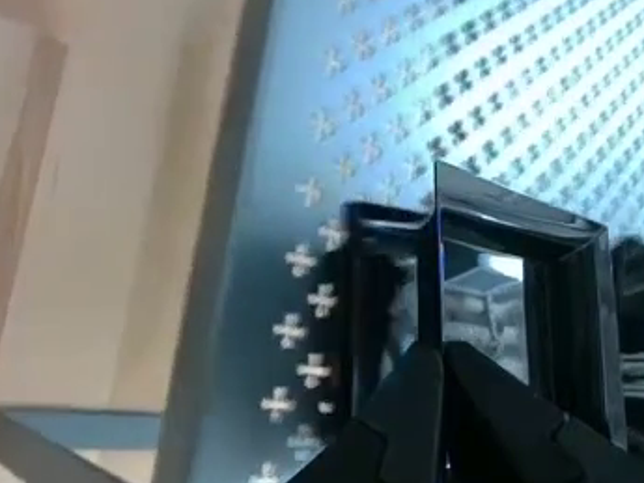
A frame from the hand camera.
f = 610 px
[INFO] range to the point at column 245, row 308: 13.0 cm.
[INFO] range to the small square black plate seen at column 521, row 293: 13.1 cm.
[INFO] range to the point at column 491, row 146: 18.6 cm.
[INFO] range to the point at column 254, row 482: 13.0 cm.
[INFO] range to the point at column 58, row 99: 25.8 cm.
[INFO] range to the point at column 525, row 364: 12.7 cm.
